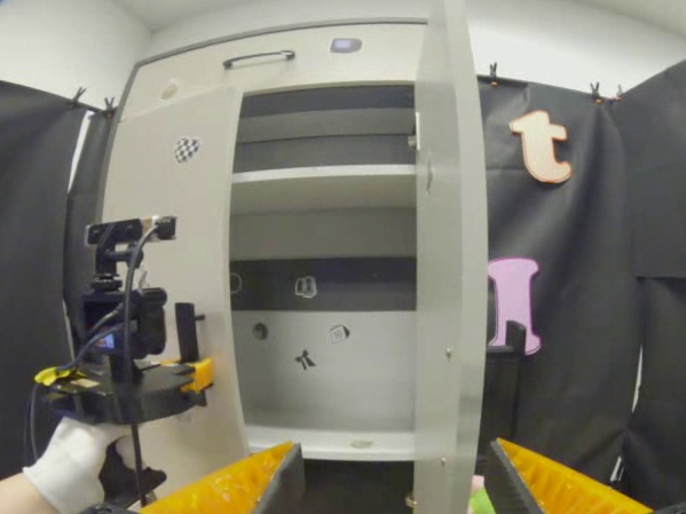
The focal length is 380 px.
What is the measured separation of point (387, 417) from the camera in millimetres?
718

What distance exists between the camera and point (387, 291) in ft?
2.634

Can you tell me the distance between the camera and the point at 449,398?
0.739 feet

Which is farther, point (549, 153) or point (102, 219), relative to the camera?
point (549, 153)

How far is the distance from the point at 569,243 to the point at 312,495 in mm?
1032

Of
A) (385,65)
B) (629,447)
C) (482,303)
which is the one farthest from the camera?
(629,447)

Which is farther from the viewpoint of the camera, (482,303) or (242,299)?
(242,299)

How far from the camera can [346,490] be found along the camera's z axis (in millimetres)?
624

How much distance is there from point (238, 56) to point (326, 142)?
30.9 cm

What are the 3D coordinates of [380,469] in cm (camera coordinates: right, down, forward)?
(6.9, 51.2, 65.9)

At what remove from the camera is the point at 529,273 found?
935 millimetres

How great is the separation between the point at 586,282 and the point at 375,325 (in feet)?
2.230

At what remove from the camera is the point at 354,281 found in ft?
2.666

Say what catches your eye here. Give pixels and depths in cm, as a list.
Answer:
- shoe cabinet [326,230]: 80.7 cm

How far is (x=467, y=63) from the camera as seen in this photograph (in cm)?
20.5

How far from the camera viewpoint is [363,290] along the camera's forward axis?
2.657ft

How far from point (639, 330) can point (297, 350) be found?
41.41 inches

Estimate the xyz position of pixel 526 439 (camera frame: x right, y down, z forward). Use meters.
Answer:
(0.564, 0.634, 0.907)
